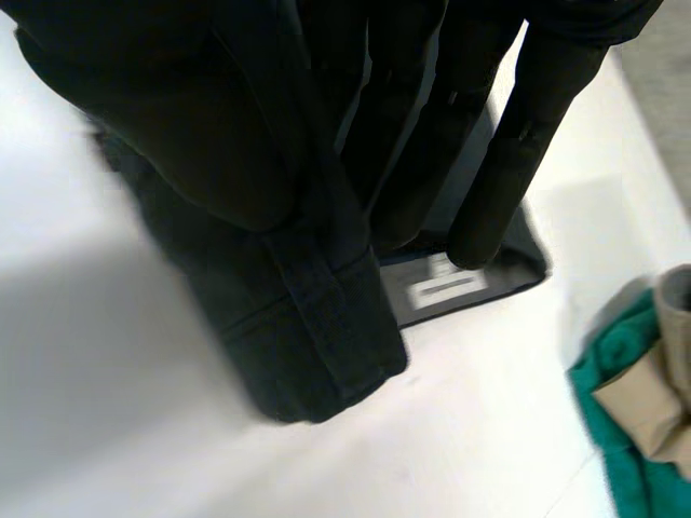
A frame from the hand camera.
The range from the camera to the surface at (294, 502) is 21.3 centimetres.
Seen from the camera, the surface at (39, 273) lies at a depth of 18.4 centimetres.
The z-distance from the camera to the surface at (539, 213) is 40.0 centimetres.
